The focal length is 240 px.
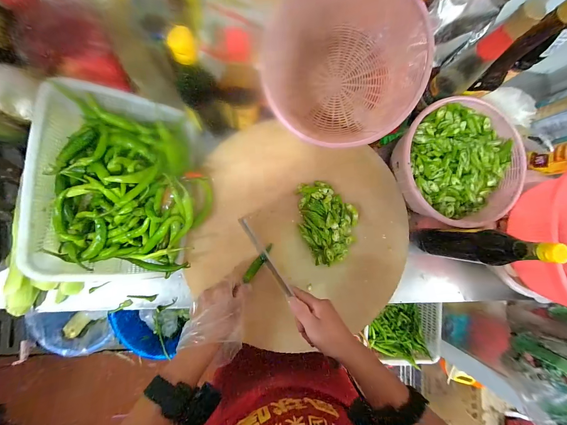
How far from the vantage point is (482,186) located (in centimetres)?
48.8

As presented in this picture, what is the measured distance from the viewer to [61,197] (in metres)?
0.380

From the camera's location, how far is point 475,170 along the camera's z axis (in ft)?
1.550

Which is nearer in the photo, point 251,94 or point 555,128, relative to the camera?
point 251,94

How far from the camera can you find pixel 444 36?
475 millimetres

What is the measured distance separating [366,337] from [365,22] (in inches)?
42.66

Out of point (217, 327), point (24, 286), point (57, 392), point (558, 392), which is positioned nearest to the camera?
point (217, 327)

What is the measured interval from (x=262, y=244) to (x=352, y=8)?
470 mm

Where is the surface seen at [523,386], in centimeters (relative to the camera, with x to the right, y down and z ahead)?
(57.2, 41.6, 58.0)

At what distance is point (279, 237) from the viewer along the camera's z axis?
47.9cm

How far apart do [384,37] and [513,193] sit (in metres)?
0.399

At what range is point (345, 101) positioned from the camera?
0.483m

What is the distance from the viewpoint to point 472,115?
0.478 meters

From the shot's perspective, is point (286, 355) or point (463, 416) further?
point (463, 416)

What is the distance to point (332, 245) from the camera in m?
0.491

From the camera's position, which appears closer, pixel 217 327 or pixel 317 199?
pixel 217 327

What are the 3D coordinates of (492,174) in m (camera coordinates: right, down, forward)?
(0.418, -0.075, 0.487)

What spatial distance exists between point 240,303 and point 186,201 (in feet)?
0.652

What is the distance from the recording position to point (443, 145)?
1.530ft

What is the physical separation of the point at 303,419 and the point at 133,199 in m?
0.439

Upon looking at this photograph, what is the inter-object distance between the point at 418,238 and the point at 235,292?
449mm

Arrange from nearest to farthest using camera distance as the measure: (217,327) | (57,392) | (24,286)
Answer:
(217,327), (24,286), (57,392)

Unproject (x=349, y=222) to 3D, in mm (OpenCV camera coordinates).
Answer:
(138, 21, 507)
